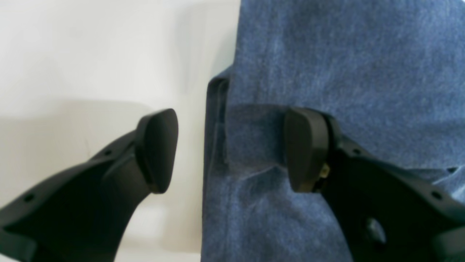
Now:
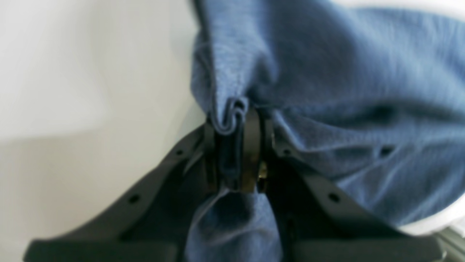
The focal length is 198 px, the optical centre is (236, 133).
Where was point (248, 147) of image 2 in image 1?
moved
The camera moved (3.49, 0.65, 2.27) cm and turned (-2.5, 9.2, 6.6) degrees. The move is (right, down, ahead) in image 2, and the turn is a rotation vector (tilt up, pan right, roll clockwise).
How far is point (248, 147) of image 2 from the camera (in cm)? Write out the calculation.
Same point in image 1: it moved, so can't triangulate
Depth ≈ 9.3 cm
